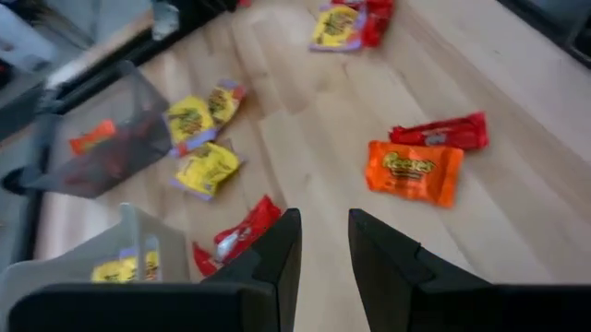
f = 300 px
Question: If the camera image were flipped horizontally, on which side of the red packet at pixel (456, 133) would the yellow packet at pixel (212, 164) appear, right or left?
Answer: right

Question: Quick one: tapping the red packet at pixel (456, 133) to move it farther from the yellow packet at pixel (212, 164). left or right side, as seen in the image?
Answer: left

Question: To get rid of the orange candy packet at pixel (411, 171) with a single half-width crop, which side should I cut away, left or right?
Answer: right

